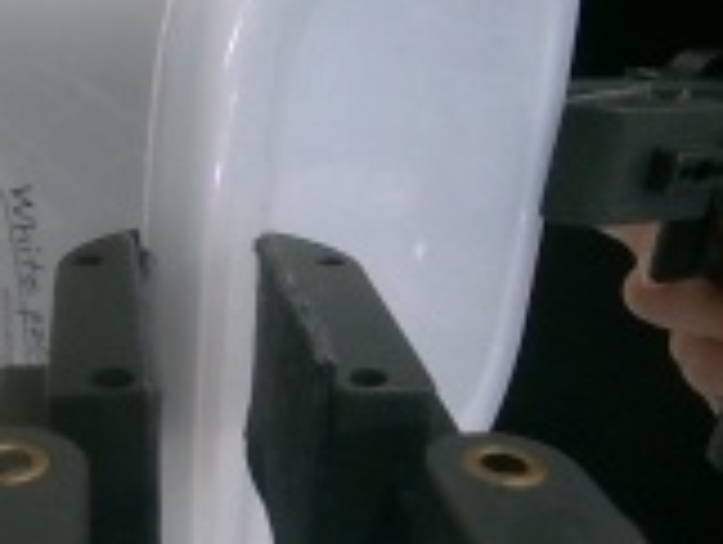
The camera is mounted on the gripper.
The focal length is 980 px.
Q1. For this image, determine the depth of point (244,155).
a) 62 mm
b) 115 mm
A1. b

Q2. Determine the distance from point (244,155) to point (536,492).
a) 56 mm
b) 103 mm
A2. a

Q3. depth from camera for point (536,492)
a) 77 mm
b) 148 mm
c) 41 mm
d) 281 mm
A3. a

